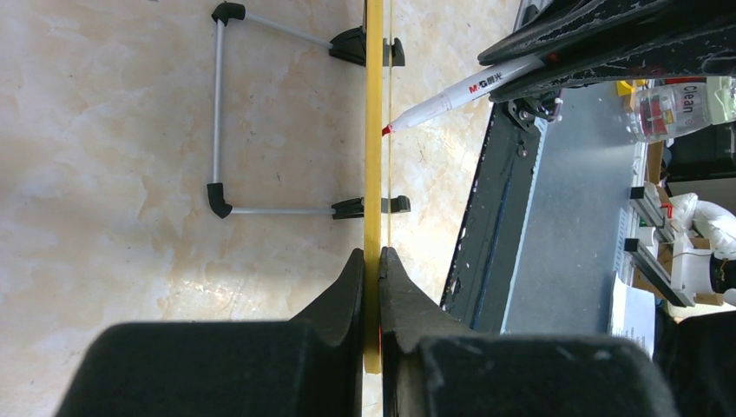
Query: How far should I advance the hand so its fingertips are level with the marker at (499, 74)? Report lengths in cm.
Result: 6.7 centimetres
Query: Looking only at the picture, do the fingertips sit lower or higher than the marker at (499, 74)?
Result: lower
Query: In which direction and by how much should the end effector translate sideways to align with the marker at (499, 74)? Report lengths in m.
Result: 0.054 metres to the right
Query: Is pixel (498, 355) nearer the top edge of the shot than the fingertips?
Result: no
